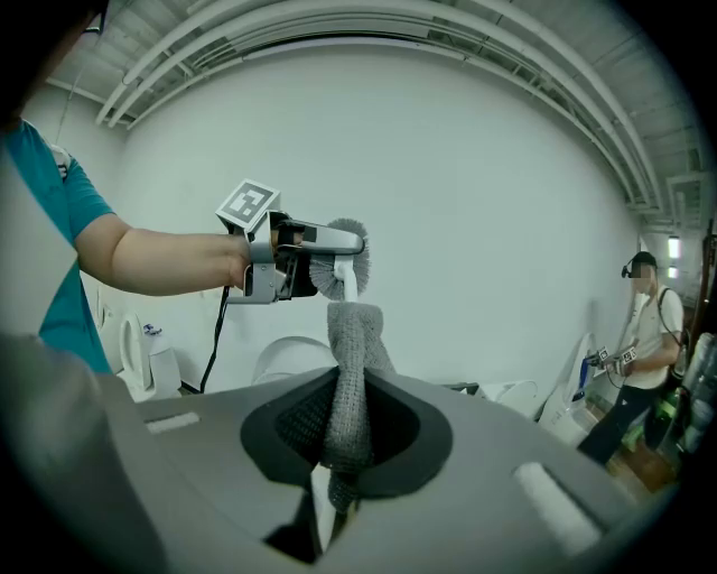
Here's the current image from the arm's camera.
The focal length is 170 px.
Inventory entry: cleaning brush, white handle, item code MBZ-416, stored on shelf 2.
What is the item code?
The item code is MBZ-416.
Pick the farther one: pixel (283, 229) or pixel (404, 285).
Pixel (404, 285).
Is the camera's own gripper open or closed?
Closed on a grey cloth
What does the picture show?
A wide-angle view of a white-walled room where a hand-held gripper with a marker cube is by a round brush, with a grey cloth in the camera's own gripper and a person in a cap on the right.
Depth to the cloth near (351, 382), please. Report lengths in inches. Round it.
Roughly 4 inches.
